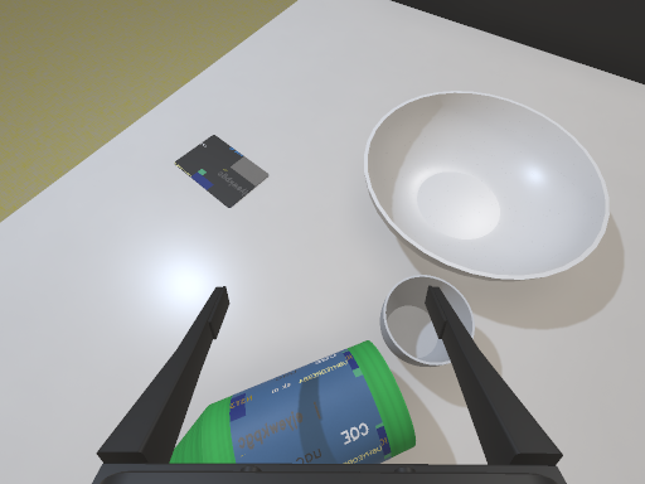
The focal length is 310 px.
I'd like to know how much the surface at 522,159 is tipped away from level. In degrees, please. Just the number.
43
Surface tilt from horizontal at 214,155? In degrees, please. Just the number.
0
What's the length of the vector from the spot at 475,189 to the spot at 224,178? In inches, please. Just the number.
9.7
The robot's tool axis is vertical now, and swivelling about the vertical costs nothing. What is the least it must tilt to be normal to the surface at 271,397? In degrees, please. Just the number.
41
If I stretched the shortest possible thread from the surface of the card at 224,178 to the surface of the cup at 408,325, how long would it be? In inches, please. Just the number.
6.6
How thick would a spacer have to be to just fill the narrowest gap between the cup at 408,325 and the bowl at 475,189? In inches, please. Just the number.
0.4
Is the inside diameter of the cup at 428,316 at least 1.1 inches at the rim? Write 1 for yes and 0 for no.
1
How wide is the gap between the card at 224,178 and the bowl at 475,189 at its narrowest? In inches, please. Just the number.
4.0
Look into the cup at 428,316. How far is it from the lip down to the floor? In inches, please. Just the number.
1.7
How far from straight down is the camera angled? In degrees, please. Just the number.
28
